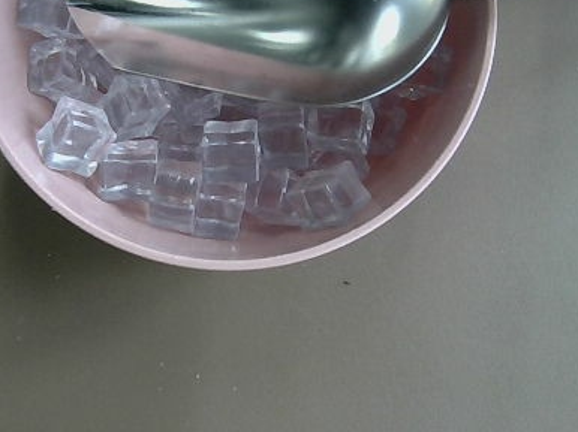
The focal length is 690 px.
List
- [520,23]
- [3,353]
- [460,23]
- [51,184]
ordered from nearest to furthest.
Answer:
1. [51,184]
2. [460,23]
3. [3,353]
4. [520,23]

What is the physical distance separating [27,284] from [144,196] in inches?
3.47

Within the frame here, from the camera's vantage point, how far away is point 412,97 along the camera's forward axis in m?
0.306

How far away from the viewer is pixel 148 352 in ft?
1.100

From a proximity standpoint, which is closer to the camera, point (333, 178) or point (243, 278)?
point (333, 178)

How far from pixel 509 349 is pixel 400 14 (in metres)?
0.185

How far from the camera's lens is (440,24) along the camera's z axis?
0.257 m

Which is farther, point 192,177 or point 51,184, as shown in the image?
point 192,177

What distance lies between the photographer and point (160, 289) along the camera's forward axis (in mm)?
339

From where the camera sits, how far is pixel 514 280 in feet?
1.165

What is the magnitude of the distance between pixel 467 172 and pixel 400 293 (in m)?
0.071

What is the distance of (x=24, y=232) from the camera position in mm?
337

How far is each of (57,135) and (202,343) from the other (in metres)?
0.126

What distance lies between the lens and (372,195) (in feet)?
0.930

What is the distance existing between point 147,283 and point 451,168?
164 mm

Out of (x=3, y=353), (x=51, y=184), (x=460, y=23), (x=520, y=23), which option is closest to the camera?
(x=51, y=184)

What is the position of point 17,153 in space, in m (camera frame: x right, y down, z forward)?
(-0.100, -0.023, 0.248)

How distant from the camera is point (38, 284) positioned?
334 mm

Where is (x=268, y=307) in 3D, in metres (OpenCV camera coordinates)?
(-0.010, 0.045, 0.343)

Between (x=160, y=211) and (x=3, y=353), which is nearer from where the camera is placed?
(x=160, y=211)

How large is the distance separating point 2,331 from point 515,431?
0.255 m

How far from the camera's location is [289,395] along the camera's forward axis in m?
0.339

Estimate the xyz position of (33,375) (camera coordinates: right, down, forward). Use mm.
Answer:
(-124, 78, 329)
